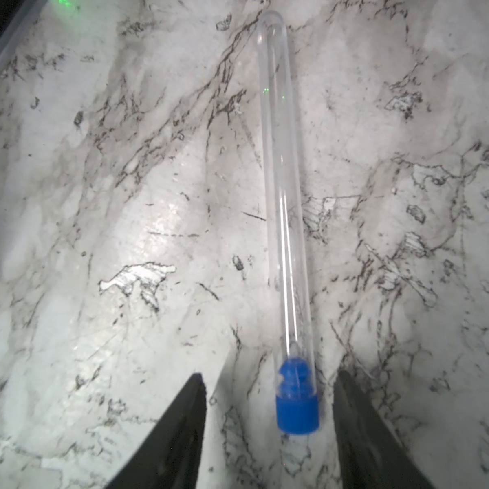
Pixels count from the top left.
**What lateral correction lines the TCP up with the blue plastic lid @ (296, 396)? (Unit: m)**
right by 0.012m

